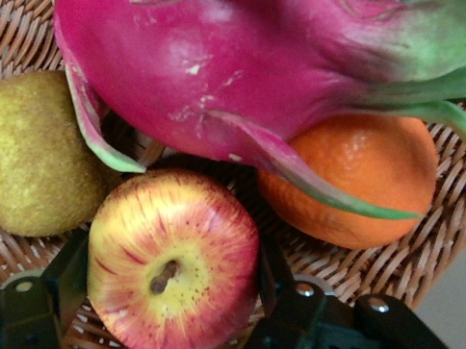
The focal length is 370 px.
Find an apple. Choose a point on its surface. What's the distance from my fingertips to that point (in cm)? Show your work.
Where the fingertips would meet: at (175, 263), depth ≈ 16.4 cm
Apple: at (174, 242), depth ≈ 13.2 cm
Forward = object depth - fingertip depth = 13.2 - 16.4 = -3.2 cm
Right of the fingertips ≈ 0.2 cm
Down from the fingertips ≈ -2.0 cm
Distance = sqrt(forward^2 + right^2 + down^2) = sqrt((-3.2)^2 + 0.2^2 + (-2.0)^2) = 3.8 cm
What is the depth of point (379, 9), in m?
0.109
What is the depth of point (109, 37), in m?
0.110
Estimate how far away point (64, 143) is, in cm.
14.1
